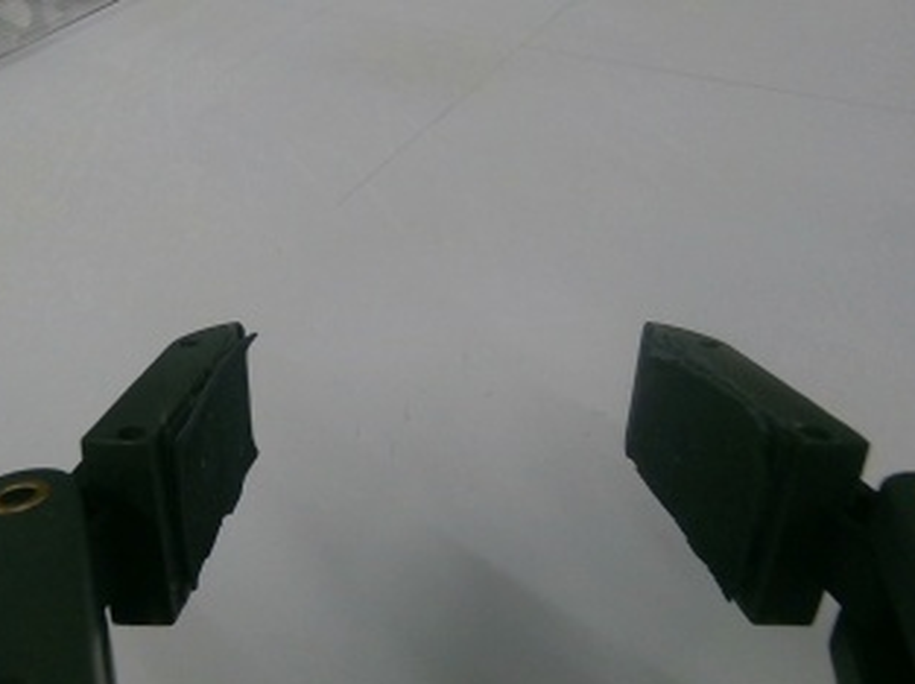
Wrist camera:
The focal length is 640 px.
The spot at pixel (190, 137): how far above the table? 0.0 cm.
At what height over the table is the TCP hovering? 4.0 cm.
